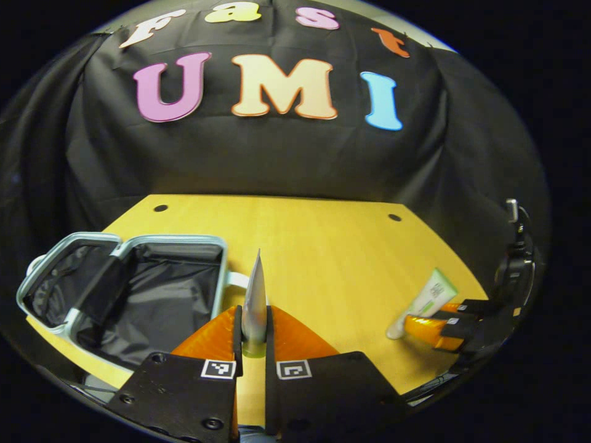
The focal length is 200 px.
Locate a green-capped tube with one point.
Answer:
(255, 298)

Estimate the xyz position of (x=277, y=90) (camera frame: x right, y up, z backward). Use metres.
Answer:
(-0.031, 0.473, -0.494)

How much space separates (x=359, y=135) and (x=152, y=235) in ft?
2.314

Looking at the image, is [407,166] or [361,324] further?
[407,166]

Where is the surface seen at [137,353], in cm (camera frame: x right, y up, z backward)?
(-21.5, -22.5, -15.1)

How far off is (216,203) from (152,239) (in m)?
0.343

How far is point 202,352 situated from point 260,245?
16.36 inches

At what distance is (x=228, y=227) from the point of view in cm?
52.3

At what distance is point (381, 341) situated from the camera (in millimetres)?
265

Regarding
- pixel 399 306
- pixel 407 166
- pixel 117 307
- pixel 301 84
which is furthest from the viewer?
pixel 407 166

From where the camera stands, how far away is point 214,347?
0.224 feet

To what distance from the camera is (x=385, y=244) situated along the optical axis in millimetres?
533

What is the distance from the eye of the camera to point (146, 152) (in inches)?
20.94

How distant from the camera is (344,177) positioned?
27.98 inches

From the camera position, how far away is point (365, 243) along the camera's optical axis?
0.529m

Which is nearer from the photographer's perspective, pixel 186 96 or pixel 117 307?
pixel 117 307

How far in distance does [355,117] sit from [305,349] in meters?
0.716

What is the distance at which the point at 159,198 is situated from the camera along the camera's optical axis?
0.638m
